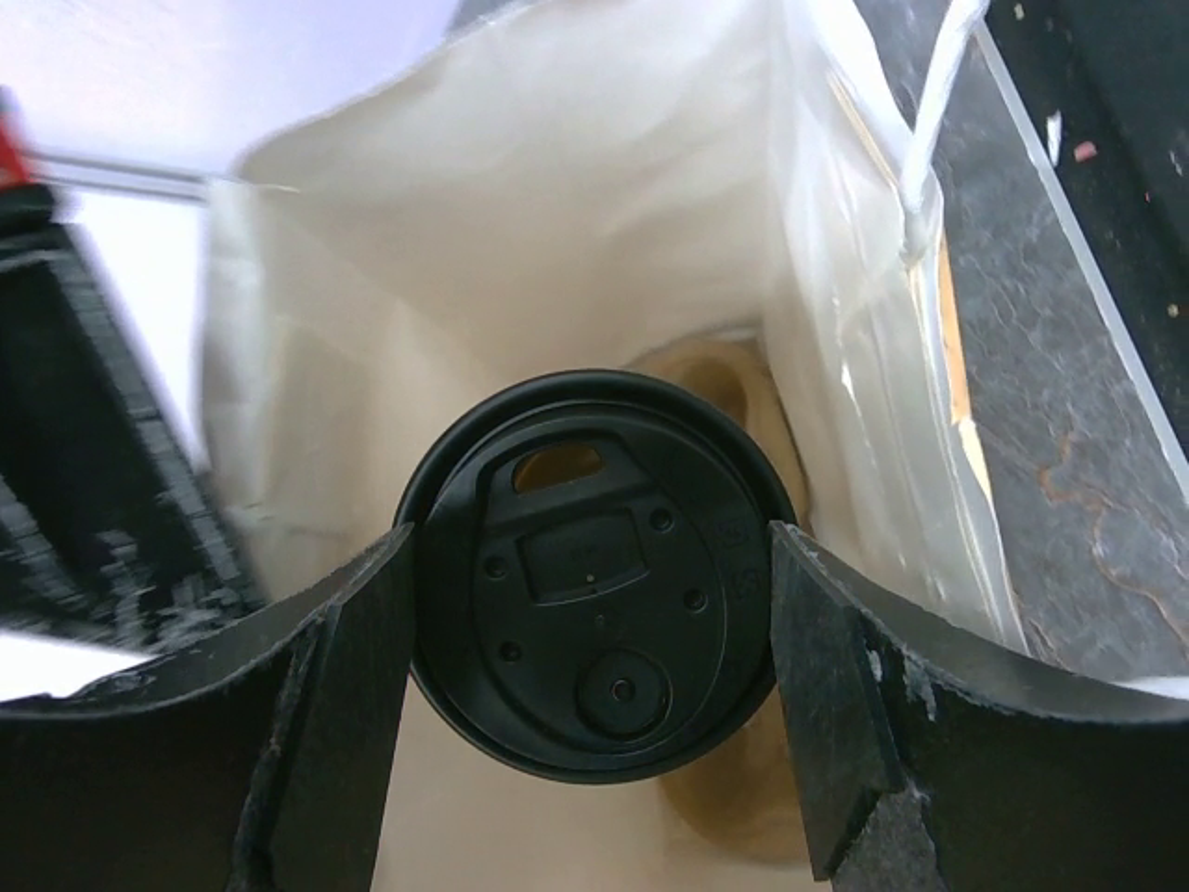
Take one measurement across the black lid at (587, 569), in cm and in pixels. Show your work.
Real size ≈ 8.2 cm
Edge pixels: (560, 780), (614, 373)
Size in the image = √((614 - 560)² + (780 - 373)²) = 411 px
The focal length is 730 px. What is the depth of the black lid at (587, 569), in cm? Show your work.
Depth = focal length × real size / size in the image = 730 × 8.2 / 411 = 14.6 cm
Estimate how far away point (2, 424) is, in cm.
10.6
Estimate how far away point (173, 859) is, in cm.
6.1
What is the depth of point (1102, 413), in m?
0.257
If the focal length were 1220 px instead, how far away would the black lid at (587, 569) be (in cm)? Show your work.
Depth = focal length × real size / size in the image = 1220 × 8.2 / 411 = 24.3 cm
